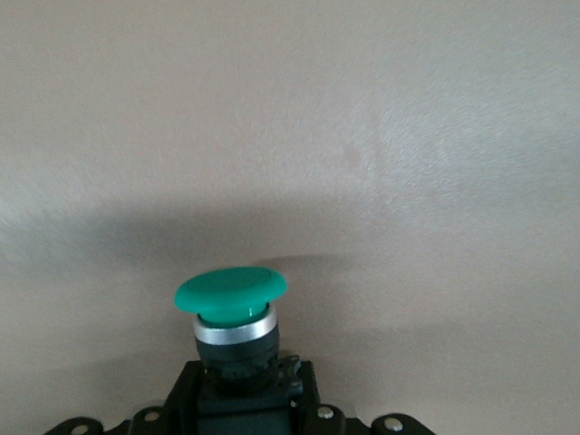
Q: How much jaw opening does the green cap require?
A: Close to 3.6 cm.
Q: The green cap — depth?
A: It's about 12.1 cm away.
